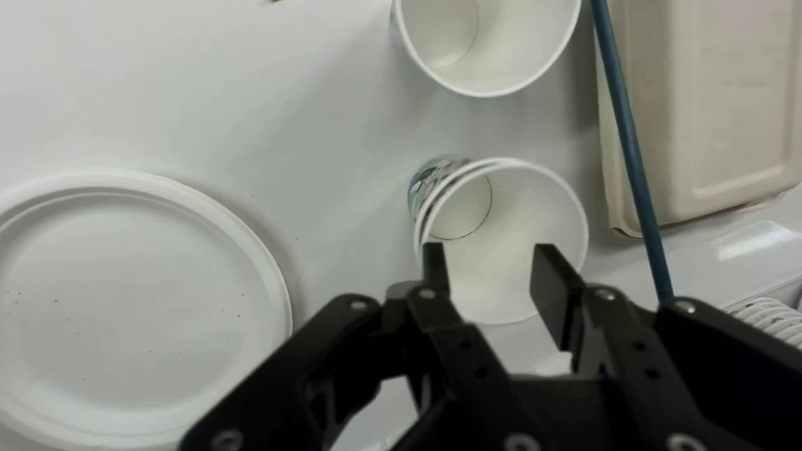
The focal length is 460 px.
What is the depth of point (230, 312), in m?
0.349
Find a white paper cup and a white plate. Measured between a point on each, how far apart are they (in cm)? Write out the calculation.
White paper cup: at (485, 44), depth ≈ 30.7 cm
White plate: at (146, 317), depth ≈ 33.9 cm
Offset across the image ≈ 30.9 cm
Depth offset = 33.9 - 30.7 = 3.2 cm
Straight-line distance = √(offset across the image² + depth offset²) = √(30.9² + 3.2²) = 31.1 cm
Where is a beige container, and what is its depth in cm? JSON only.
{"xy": [708, 51], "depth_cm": 27.5}
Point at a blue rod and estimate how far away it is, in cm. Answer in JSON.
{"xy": [616, 85], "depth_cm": 25.6}
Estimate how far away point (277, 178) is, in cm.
32.7
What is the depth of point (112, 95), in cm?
29.2
